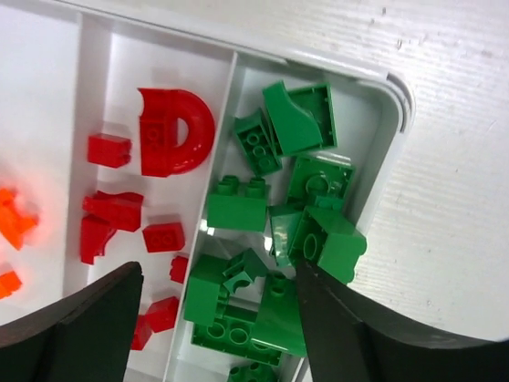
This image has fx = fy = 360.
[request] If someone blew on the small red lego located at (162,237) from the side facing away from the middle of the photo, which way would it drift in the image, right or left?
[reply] Right.
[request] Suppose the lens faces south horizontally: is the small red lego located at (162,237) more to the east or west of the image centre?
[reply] East.
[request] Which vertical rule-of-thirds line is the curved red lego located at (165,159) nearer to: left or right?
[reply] Left.
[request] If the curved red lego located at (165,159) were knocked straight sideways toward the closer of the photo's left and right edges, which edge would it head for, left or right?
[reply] Left.
